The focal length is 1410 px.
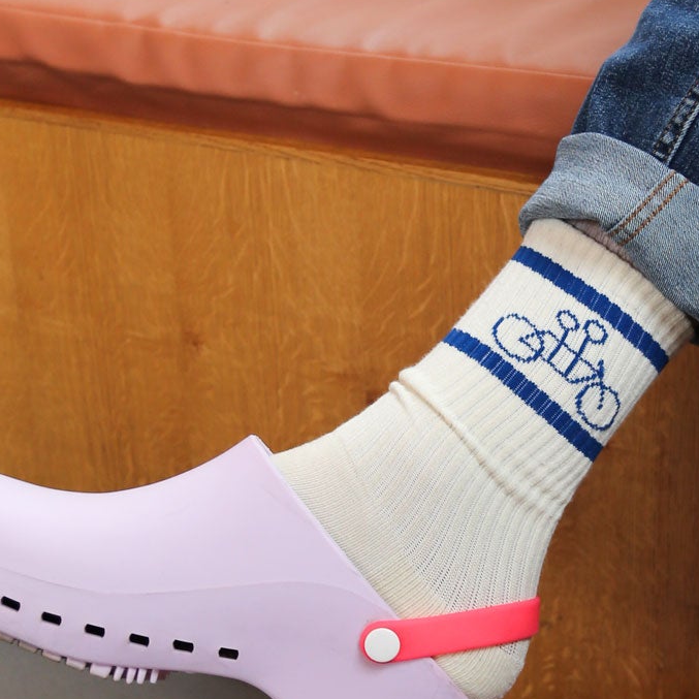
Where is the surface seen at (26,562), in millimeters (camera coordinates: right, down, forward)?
(-140, 93, 621)

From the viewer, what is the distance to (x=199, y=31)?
35.4 inches

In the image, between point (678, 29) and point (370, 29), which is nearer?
point (678, 29)

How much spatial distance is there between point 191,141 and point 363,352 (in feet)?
0.57

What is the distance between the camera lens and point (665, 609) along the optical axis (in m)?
0.85

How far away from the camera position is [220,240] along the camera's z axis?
94cm

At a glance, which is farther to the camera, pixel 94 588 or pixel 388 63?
pixel 388 63

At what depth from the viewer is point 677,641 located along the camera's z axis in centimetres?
85

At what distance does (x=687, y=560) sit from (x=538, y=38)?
0.32 m

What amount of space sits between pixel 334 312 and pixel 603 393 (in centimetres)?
34

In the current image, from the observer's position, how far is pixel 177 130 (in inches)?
36.7

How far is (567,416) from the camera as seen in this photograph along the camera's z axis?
0.59m

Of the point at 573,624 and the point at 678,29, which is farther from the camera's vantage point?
the point at 573,624

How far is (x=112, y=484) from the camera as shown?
1.08 metres

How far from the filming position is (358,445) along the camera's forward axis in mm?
604

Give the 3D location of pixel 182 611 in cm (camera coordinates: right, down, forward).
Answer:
(-7, 11, 62)

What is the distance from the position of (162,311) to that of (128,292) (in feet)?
0.10

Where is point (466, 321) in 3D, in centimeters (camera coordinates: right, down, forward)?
(5, -1, 60)

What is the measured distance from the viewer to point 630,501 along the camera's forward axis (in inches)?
32.9

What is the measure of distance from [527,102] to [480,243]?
9 cm

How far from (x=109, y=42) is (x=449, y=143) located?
0.80 feet
